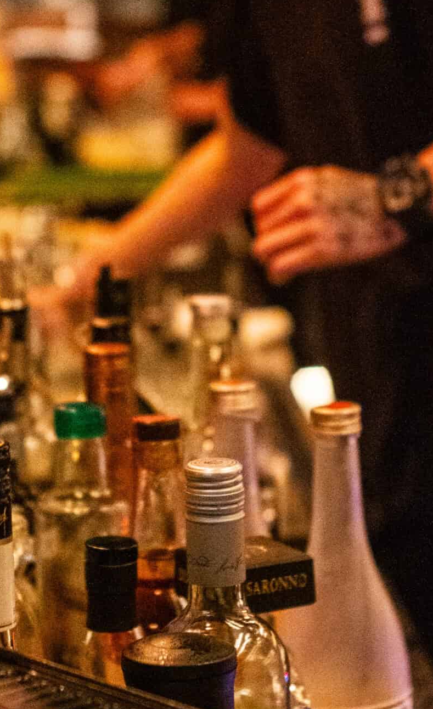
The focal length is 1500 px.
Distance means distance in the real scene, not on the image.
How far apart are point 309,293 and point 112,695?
2988 mm

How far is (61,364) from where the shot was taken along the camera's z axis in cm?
213

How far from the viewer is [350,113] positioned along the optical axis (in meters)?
2.02

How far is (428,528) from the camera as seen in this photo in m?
2.00

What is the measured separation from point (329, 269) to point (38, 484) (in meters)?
0.83

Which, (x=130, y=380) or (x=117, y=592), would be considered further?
(x=130, y=380)

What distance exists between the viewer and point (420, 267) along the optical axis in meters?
2.00

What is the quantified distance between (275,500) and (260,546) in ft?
1.54

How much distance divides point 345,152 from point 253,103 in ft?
1.27

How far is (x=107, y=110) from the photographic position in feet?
20.6

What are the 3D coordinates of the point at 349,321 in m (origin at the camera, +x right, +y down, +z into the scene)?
(0.19, -0.05, 2.16)

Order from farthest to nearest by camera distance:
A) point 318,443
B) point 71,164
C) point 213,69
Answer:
point 71,164 → point 213,69 → point 318,443

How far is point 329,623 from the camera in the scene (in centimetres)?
120

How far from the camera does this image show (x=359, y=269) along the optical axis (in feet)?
6.90

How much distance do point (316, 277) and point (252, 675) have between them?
1380mm

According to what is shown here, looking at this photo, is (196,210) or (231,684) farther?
(196,210)

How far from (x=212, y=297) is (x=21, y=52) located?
541 cm

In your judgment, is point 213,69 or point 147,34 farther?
point 147,34

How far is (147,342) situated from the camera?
82.6 inches

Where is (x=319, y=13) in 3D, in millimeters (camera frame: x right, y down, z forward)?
(144, -476, 2081)

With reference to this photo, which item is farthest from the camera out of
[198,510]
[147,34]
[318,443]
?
[147,34]

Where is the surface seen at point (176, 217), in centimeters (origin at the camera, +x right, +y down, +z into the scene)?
(-7, -23, 253)

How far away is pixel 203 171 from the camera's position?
2.55 meters
